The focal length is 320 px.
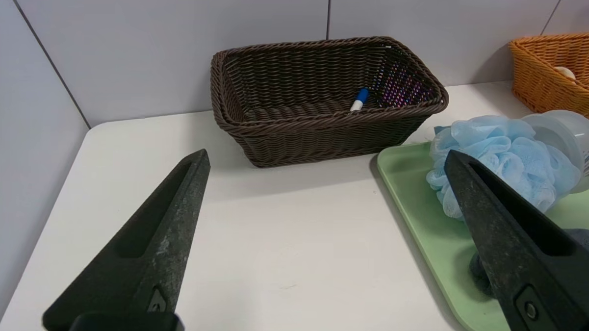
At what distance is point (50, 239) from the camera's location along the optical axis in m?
0.374

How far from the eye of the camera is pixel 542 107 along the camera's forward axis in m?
0.518

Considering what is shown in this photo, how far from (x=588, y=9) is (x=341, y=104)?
1.508ft

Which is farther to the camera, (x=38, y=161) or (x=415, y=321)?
(x=38, y=161)

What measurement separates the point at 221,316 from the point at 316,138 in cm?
22.6

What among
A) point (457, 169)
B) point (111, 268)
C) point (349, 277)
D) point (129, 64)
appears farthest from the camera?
point (129, 64)

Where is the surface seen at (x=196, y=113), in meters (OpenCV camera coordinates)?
(-0.169, -0.090, 0.547)

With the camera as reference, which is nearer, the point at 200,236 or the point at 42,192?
the point at 200,236

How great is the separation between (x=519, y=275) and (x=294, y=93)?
486 millimetres

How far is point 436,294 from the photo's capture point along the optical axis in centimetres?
31.4

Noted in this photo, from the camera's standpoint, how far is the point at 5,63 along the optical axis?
370 mm

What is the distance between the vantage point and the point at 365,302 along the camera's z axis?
1.021ft

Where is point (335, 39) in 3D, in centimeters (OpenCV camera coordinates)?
(6.6, -20.0, 50.4)

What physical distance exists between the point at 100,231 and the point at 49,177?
0.404 ft

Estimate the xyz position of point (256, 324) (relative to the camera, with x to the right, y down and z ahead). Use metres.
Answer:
(-0.036, 0.151, 0.299)

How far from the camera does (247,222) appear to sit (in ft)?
1.255

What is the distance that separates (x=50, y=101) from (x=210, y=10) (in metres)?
0.257

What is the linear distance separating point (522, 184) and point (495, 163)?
3.1 centimetres

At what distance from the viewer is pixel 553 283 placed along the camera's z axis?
6.6 cm

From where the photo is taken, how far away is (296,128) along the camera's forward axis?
1.190ft

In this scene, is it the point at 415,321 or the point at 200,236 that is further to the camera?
the point at 200,236

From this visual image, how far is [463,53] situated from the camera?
0.558 metres

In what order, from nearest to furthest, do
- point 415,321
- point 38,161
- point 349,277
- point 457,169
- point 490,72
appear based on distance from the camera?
point 457,169, point 415,321, point 349,277, point 38,161, point 490,72
